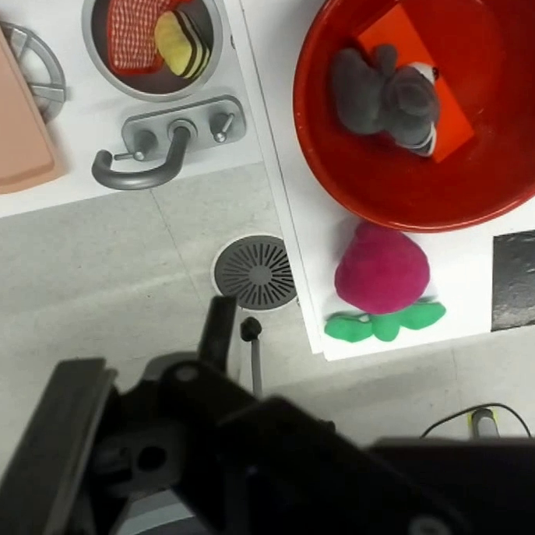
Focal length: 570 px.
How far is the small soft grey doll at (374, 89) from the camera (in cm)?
31.5
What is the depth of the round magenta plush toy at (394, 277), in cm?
38.0
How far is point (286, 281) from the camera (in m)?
1.405
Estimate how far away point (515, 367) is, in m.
1.643
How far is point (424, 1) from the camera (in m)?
0.310
